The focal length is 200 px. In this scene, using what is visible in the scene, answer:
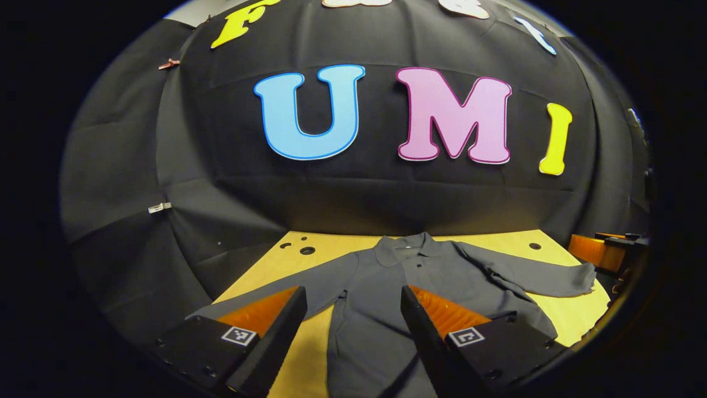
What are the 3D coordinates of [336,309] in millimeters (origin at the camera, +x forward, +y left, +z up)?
(370, 38, -272)

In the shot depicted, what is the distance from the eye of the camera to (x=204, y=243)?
0.613m

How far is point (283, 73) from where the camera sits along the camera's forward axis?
457mm

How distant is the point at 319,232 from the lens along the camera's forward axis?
0.747 m

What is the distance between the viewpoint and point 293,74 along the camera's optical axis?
45.6 cm

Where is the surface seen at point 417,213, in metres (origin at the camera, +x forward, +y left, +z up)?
(0.618, -0.205, -0.051)

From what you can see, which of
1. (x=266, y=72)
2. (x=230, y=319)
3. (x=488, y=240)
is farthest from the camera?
(x=488, y=240)

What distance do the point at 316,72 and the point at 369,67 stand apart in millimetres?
150

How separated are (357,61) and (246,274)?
0.761m

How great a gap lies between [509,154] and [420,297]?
585 mm

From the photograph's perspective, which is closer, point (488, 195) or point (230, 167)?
point (488, 195)

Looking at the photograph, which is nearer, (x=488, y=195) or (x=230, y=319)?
(x=230, y=319)

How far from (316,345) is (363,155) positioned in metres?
0.536

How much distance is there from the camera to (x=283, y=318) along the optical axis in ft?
0.318

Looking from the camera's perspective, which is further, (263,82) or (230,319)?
(263,82)

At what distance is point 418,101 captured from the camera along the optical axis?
1.455 feet

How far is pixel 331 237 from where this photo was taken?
706mm

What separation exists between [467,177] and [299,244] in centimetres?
60.9

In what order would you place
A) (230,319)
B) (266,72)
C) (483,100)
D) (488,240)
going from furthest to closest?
(488,240), (266,72), (483,100), (230,319)

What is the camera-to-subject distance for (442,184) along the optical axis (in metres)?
0.552

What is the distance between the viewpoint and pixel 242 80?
472 millimetres

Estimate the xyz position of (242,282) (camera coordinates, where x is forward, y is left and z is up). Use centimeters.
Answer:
(46.1, 31.8, -26.9)

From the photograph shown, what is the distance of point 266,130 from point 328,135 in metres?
0.202
